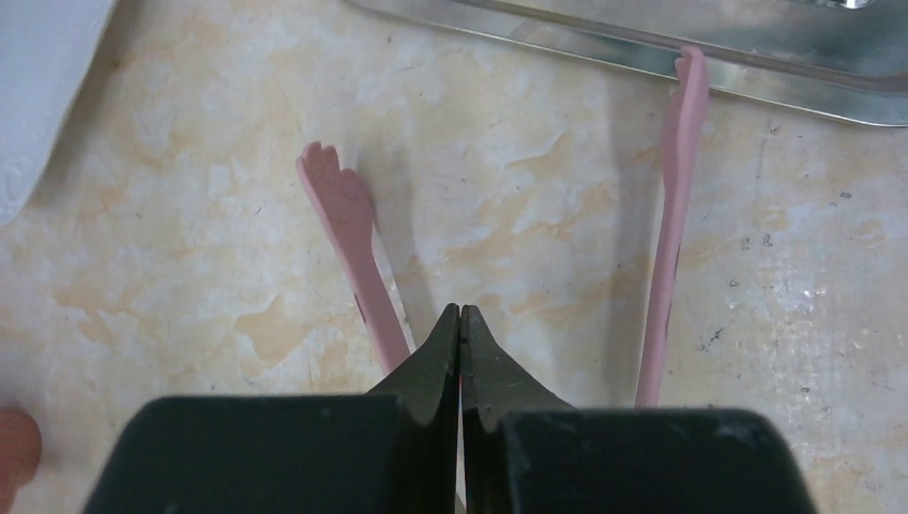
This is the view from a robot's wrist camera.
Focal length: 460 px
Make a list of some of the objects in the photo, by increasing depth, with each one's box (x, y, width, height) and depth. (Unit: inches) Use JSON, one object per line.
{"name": "metal tray", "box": [347, 0, 561, 126], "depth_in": 6.2}
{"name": "pink back scratcher", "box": [297, 47, 412, 360], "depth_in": 7.5}

